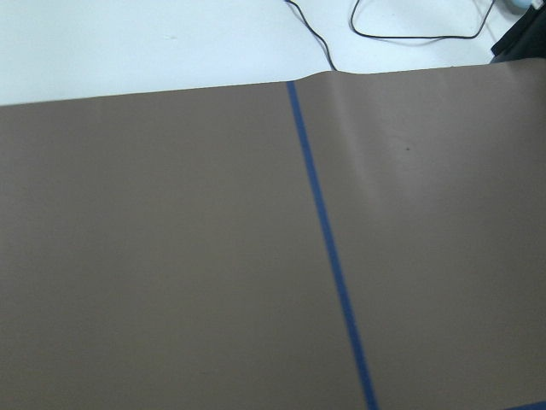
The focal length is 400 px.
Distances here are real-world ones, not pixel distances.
The vector from the spot at (x=188, y=158) to the spot at (x=350, y=91) has a length of 21.7 centimeters.
The vector from the spot at (x=454, y=105) to the spot at (x=398, y=202) has a length of 16.2 centimeters.
The vector from the spot at (x=506, y=65) to the spot at (x=235, y=39) has a length of 40.8 centimeters.
The spot at (x=398, y=202) sits 43.8 centimeters from the camera.
The spot at (x=519, y=135) lies at roughly 48.5 centimeters from the camera.
